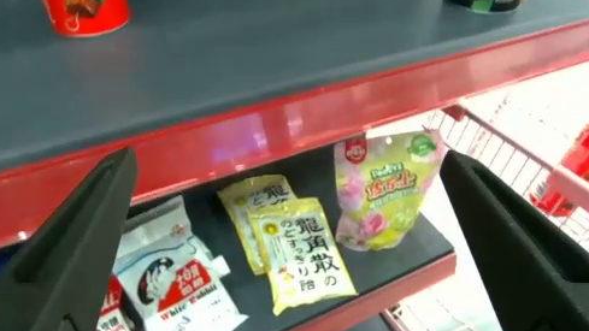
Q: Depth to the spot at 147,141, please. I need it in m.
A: 0.227 meters
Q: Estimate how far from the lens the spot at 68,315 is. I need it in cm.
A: 7.8 centimeters
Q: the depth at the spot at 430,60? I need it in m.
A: 0.309 meters
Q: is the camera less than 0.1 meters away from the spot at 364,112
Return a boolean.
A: False
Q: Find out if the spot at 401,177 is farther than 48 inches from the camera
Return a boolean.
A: False
